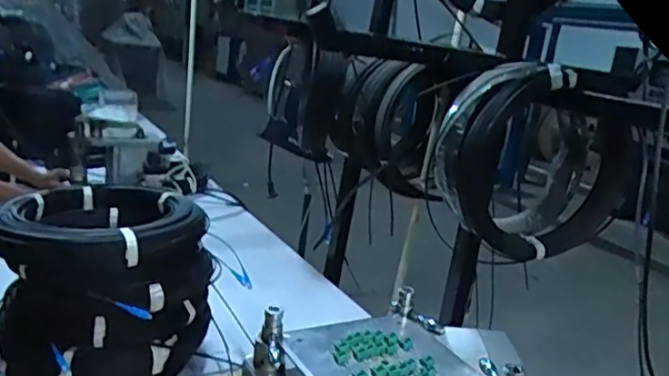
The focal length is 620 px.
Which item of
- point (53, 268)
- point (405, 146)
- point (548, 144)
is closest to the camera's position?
point (53, 268)

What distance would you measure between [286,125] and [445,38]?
66.5cm

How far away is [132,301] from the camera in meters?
0.92

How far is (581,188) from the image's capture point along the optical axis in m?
1.11

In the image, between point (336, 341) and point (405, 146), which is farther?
point (405, 146)

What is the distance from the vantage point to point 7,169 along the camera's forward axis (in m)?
1.92

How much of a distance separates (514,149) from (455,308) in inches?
13.04

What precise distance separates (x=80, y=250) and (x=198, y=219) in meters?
0.19

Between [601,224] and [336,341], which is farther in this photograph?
[601,224]

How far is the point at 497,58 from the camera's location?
1037 millimetres

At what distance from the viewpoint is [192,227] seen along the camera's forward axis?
38.72 inches

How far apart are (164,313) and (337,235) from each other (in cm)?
69.9

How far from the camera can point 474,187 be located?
1.01 metres

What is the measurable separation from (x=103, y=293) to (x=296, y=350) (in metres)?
0.41

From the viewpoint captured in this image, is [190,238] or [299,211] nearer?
[190,238]

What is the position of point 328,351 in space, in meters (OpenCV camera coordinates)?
(-0.006, 0.168, 0.632)

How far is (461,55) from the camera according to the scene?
1.02 meters

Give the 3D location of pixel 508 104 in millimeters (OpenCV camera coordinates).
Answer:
(269, -128, 952)

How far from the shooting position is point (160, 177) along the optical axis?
1.93 metres

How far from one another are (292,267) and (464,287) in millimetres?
545

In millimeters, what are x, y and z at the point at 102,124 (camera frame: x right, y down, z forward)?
(-716, -195, 1900)

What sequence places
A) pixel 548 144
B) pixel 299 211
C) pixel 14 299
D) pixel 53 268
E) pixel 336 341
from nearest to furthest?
pixel 336 341 < pixel 53 268 < pixel 14 299 < pixel 548 144 < pixel 299 211

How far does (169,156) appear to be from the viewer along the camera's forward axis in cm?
205.0
